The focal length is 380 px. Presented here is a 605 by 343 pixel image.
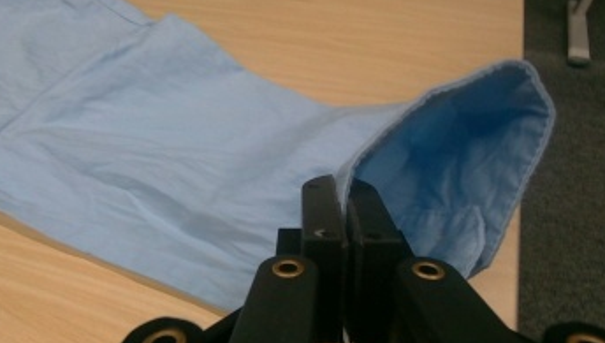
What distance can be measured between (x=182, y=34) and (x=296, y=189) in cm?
17.1

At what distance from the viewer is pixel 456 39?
289 mm

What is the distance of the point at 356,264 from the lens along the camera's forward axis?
7.7 cm

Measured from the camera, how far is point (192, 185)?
19.1cm

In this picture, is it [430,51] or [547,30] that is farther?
[547,30]

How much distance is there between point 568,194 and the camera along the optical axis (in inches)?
42.86

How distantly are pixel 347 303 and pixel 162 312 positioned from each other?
101 mm

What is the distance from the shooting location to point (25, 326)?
0.150 meters

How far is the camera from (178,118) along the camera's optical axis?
0.228 metres

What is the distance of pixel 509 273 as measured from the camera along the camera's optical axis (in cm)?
16.4

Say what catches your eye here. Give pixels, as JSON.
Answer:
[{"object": "sleeve cuff", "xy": [489, 143]}]

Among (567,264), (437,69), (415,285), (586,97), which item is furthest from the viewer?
(586,97)

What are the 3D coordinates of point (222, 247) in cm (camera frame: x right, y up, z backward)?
(-3.6, -3.4, -16.9)

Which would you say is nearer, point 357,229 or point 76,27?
point 357,229

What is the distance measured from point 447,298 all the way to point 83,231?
6.83 inches

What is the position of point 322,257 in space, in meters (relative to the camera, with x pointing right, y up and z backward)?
(0.004, -0.017, -0.076)

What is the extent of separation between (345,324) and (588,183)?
1315 millimetres

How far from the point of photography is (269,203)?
0.594 ft
